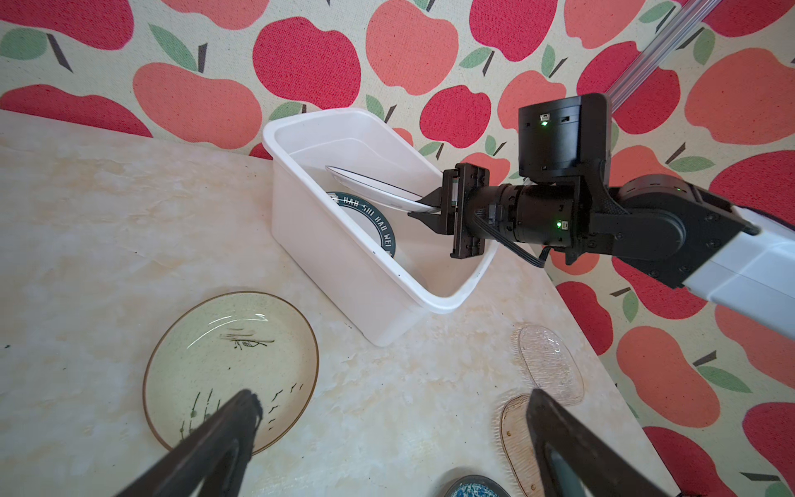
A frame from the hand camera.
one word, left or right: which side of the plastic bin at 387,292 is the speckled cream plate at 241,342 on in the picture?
Left

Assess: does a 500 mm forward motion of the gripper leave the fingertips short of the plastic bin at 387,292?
No

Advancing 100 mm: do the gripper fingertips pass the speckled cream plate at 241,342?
No

